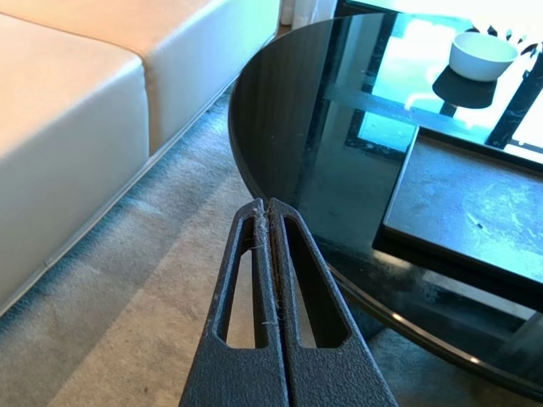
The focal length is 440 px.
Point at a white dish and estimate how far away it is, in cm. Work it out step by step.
Position in the image: (485, 53)
Opposite edges: (451, 50), (510, 64)
Span in the image = sqrt((510 - 451)**2 + (64 - 50)**2) = 61 px
Physical span ~ 10.4 cm
Distance = focal length * physical span / span in the image = 440 * 10.4 / 61 = 75.0 cm
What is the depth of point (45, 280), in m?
0.982
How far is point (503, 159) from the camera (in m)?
0.620
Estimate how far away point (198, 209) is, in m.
1.169
